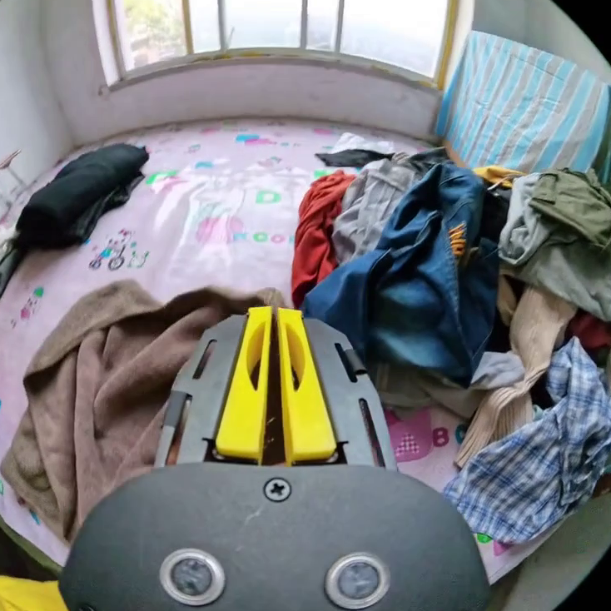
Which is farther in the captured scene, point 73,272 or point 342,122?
point 342,122

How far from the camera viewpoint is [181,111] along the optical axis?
1162 mm

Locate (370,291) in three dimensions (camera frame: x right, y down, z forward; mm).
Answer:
(101, -21, 356)

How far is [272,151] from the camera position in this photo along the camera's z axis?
922mm

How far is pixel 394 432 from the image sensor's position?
35.5 centimetres

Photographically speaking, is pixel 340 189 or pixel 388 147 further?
pixel 388 147

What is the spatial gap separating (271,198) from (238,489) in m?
0.74

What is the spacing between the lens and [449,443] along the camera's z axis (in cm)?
35.0

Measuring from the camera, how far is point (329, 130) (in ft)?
4.04

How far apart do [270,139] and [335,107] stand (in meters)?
0.73

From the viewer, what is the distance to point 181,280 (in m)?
0.46

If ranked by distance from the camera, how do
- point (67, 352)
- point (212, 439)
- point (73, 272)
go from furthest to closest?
point (73, 272), point (67, 352), point (212, 439)

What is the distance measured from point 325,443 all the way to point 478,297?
0.50m

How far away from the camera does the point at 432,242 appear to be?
1.190 ft

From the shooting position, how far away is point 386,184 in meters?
0.51

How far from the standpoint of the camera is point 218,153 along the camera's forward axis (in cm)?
87.6

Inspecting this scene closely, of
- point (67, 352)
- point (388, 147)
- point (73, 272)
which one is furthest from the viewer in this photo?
point (388, 147)

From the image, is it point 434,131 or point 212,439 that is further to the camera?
point 434,131

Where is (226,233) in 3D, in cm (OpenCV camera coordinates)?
(-19.9, -18.7, 56.2)

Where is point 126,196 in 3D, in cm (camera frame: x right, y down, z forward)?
(-62.2, -39.7, 62.2)

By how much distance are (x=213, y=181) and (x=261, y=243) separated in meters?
0.39

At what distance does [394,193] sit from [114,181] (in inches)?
35.52

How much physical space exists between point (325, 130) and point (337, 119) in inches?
12.19
